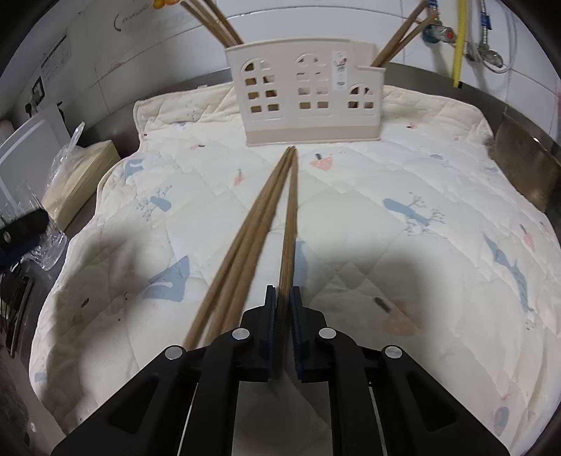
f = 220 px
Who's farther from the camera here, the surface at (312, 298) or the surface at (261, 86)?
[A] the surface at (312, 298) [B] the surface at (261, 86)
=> [B] the surface at (261, 86)
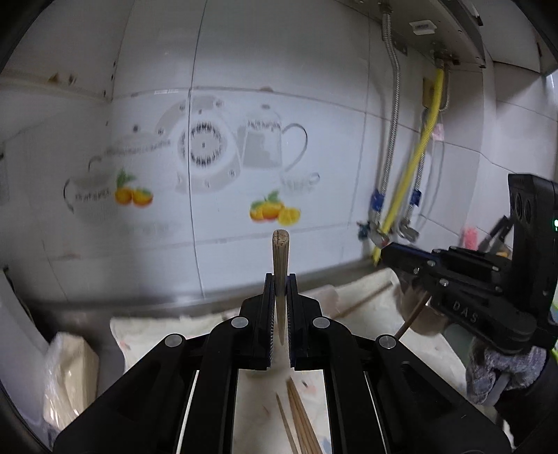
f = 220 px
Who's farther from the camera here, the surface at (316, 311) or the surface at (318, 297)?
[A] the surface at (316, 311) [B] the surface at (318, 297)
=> [B] the surface at (318, 297)
